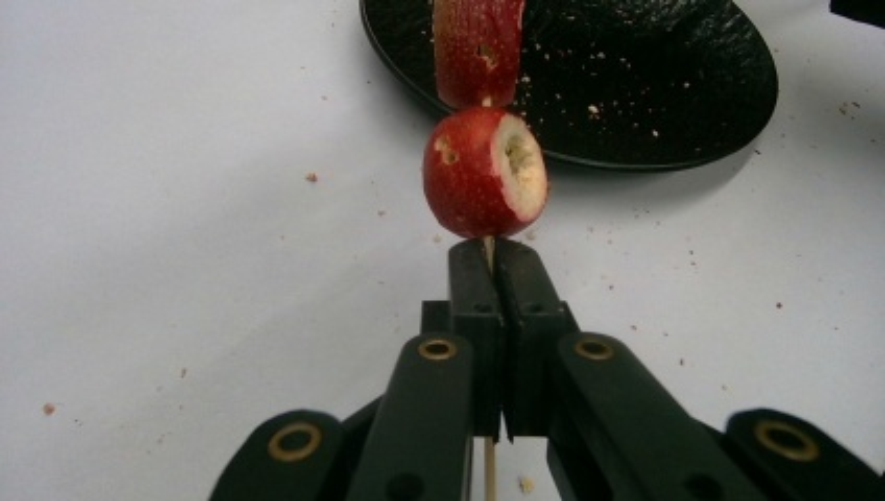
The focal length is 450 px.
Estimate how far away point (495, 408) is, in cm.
7.9
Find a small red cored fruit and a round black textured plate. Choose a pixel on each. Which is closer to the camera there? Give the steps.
Small red cored fruit: at (483, 157), depth ≈ 8.1 cm
Round black textured plate: at (646, 90), depth ≈ 22.1 cm
Compare the depths: 8.1 < 22.1
Answer: small red cored fruit
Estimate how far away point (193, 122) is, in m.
0.189
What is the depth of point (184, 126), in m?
0.188
